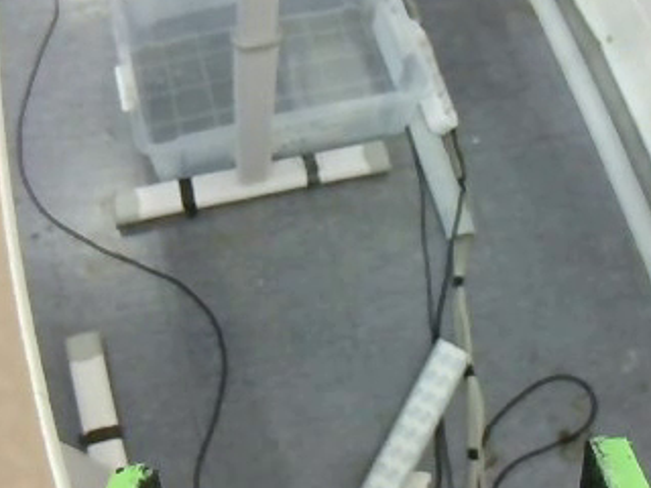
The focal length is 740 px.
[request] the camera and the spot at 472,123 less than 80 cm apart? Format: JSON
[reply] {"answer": false}
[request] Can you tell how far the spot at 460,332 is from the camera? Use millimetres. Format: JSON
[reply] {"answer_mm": 1274}
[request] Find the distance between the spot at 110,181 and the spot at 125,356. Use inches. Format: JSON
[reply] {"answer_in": 12.9}
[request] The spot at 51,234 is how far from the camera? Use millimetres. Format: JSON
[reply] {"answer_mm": 1280}
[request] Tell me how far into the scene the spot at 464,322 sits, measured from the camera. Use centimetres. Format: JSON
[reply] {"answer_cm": 127.7}
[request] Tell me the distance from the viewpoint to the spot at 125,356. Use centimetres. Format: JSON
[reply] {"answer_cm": 121.3}
